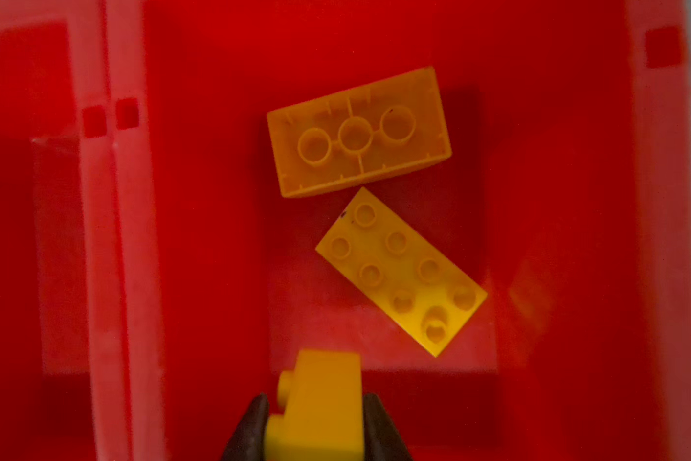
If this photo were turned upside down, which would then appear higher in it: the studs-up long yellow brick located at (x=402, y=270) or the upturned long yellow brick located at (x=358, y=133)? the studs-up long yellow brick
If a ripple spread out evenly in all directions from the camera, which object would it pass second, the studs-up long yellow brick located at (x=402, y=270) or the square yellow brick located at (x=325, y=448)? the studs-up long yellow brick
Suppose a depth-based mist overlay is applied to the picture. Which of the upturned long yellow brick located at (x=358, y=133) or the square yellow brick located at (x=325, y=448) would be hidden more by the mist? the upturned long yellow brick
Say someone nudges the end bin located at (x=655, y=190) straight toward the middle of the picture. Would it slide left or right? left
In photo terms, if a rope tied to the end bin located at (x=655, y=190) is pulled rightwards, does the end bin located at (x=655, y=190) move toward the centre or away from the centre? away from the centre
